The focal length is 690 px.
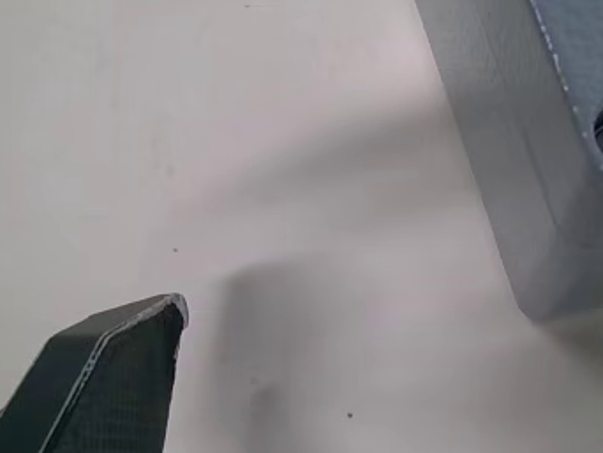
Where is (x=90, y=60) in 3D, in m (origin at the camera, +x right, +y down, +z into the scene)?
(-0.041, -0.032, 0.142)

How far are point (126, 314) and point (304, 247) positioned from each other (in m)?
0.037

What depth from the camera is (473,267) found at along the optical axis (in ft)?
0.366

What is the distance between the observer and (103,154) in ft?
0.439

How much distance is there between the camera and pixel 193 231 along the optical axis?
124mm

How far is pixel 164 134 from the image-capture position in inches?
5.22

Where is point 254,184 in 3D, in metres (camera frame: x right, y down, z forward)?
(-0.008, -0.007, 0.125)

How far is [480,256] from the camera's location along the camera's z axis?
0.112 meters

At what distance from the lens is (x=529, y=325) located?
10.5 centimetres

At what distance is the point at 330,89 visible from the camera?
12.9cm

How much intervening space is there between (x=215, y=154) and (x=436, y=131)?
0.130 feet

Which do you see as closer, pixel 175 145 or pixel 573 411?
pixel 573 411

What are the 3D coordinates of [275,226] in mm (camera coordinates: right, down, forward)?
(-4, 0, 122)

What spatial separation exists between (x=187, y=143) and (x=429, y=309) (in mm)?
54

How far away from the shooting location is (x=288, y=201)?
12.3cm

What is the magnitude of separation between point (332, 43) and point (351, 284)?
0.047m

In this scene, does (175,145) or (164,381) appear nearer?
(164,381)

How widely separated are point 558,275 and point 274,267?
0.169ft

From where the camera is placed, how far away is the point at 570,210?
2.66 inches

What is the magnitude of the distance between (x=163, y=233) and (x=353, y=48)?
4.9cm

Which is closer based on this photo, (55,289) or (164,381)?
(164,381)
